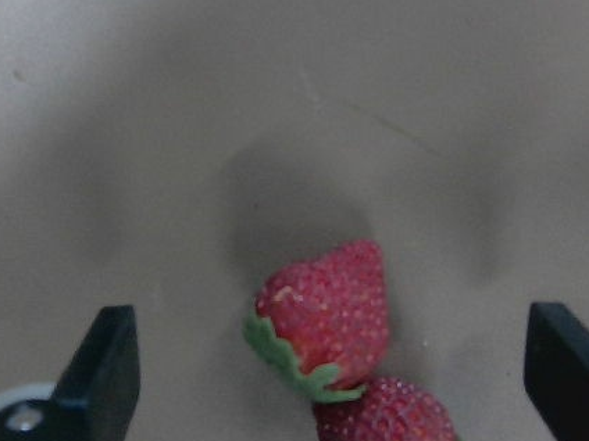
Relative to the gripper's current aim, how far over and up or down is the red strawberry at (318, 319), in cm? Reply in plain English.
Correction is 0.3 centimeters to the left and 1.4 centimeters up.
